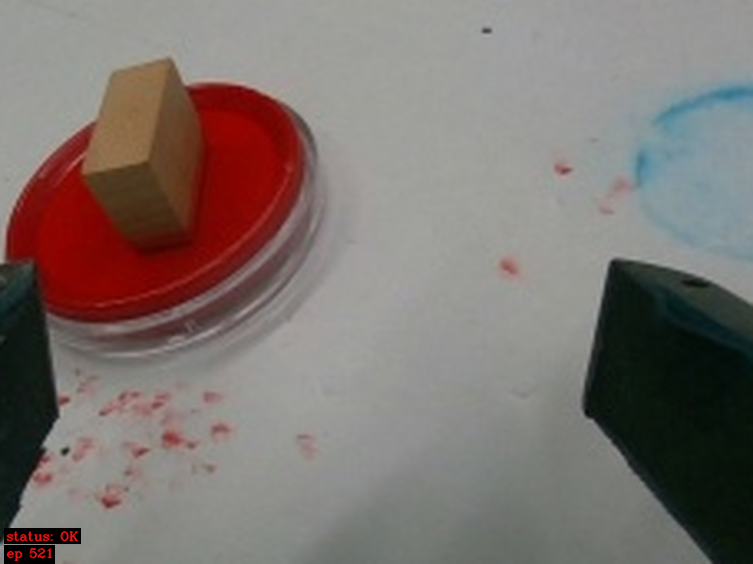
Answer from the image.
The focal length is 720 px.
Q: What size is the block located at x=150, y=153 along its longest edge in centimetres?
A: 4.1
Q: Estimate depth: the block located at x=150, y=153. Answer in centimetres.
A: 14.1
